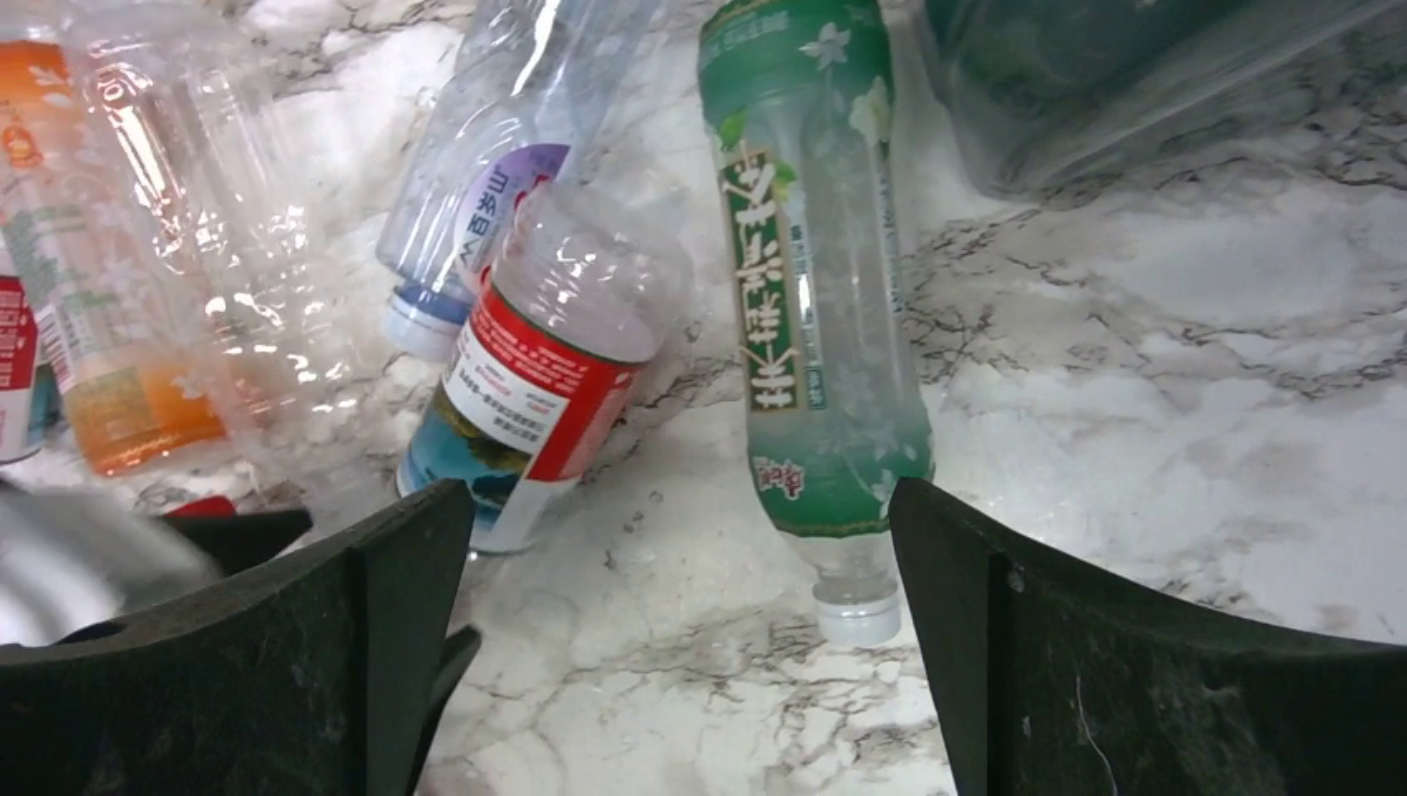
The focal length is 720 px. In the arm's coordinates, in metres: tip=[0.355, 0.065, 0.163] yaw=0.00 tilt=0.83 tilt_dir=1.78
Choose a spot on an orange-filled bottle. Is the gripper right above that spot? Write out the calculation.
Orange-filled bottle: at (143, 418)
Where the gripper would land: (749, 436)
Error right in the picture ≈ -0.244 m
Error up in the picture ≈ 0.002 m
Picture right, in the arm's axes = (cos(yaw), sin(yaw)) = (cos(0.00), sin(0.00)) = (1.000, 0.000)
Picture up, in the arm's axes = (-sin(yaw), cos(yaw)) = (0.000, 1.000)
Move = error right × picture right + error up × picture up = -0.244 × (1.000, 0.000) + 0.002 × (0.000, 1.000) = (-0.244, 0.002) m
Goal = tip + move = (0.355, 0.065) + (-0.244, 0.002) = (0.111, 0.067) m
Length of the move = √((-0.244)² + 0.002²) = 0.244 m
Lined up (within 0.02 m)? 0.244 ≥ 0.02, so no
